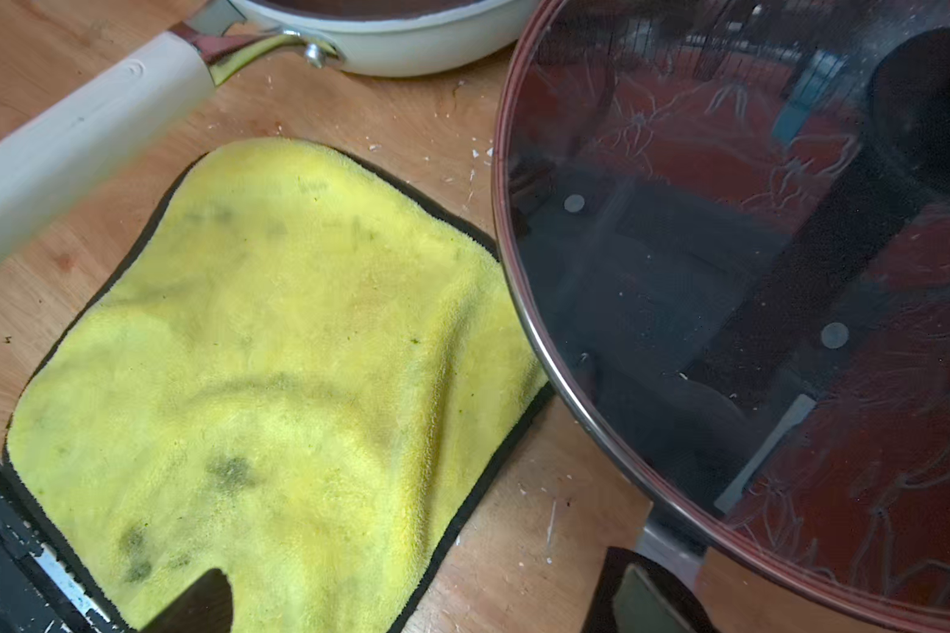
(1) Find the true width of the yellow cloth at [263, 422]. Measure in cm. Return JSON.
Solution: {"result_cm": 27.0}
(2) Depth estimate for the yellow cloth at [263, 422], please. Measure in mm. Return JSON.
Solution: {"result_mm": 250}
